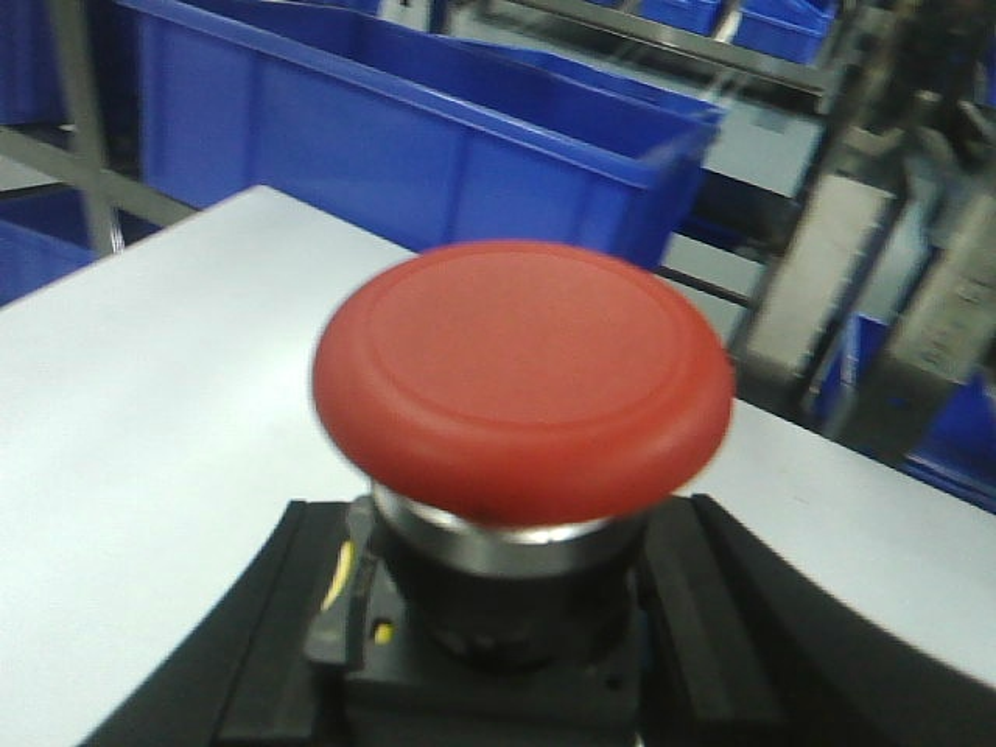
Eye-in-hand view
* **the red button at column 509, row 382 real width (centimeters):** 4.4
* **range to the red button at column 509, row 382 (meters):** 0.077
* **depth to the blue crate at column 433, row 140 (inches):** 22.6
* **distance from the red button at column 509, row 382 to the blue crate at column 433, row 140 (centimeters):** 52.3
